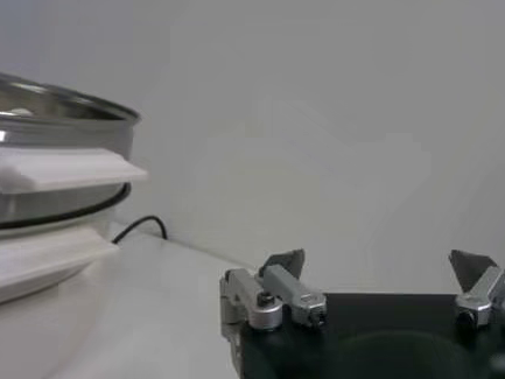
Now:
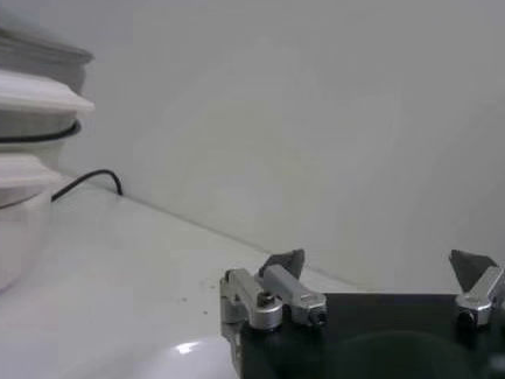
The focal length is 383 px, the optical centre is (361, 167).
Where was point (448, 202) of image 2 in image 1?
[501, 230]
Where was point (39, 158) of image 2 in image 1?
[95, 229]
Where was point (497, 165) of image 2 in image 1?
out of view
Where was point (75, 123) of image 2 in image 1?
[125, 184]
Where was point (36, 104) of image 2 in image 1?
[94, 182]
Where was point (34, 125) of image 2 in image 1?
[90, 196]
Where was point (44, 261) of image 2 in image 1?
[102, 321]
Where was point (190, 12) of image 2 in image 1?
[224, 53]
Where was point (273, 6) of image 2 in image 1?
[306, 41]
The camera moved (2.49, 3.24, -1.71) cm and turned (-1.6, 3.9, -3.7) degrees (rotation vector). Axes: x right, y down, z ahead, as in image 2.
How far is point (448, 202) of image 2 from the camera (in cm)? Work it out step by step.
Same point in image 1: (501, 230)
Lens distortion: small
Without the rotation = (501, 230) rotated by (1.6, -3.9, 3.7) degrees = (468, 226)
Disparity in y = 226 - 202 = 24 px
Pixels from centre = 226 - 167 = 59 px
Depth = (focal length × move down - pixels from centre × move ahead) / disparity = (383 × 3.24 - 59 × (-1.71)) / 24 = (1240.92 - (-100.89)) / 24 = 1341.81 / 24 = 55.9 cm
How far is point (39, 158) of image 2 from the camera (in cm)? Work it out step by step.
Same point in image 1: (95, 229)
Lens distortion: small
Without the rotation = (95, 229) rotated by (1.6, -3.9, 3.7) degrees = (52, 202)
Disparity in y = 202 - 158 = 44 px
Pixels from centre = 202 - 167 = 35 px
Depth = (focal length × move down - pixels from centre × move ahead) / disparity = (383 × 3.24 - 35 × (-1.71)) / 44 = (1240.92 - (-59.85)) / 44 = 1300.77 / 44 = 29.6 cm
